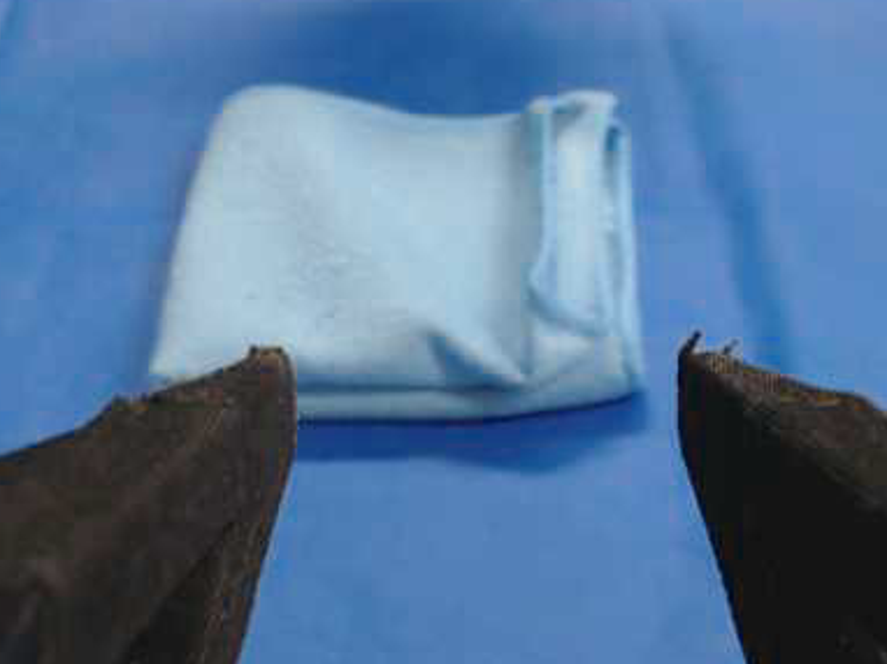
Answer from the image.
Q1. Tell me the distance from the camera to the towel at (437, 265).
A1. Approximately 44.8 centimeters

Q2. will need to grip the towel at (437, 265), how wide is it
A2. Approximately 14.5 centimeters

